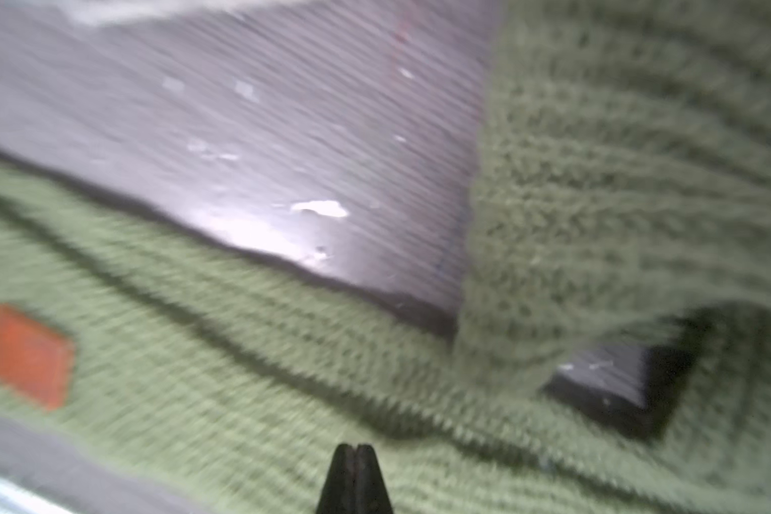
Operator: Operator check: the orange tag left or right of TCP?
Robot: Left
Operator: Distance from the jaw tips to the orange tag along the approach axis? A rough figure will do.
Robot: 1 inch
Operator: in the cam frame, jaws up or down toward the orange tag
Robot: Up
